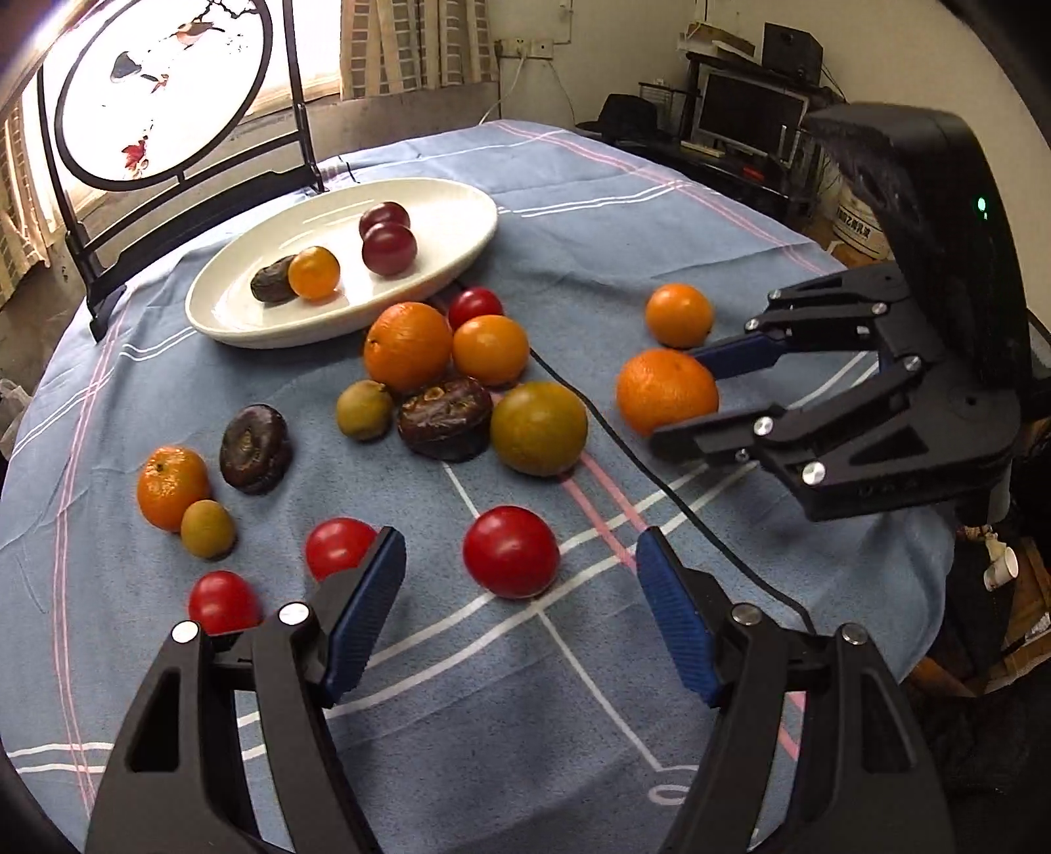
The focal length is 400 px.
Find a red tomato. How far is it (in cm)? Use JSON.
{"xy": [512, 551], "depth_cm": 11.9}
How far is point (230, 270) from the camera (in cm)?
26.3
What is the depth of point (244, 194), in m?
0.354
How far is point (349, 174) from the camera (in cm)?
47.7
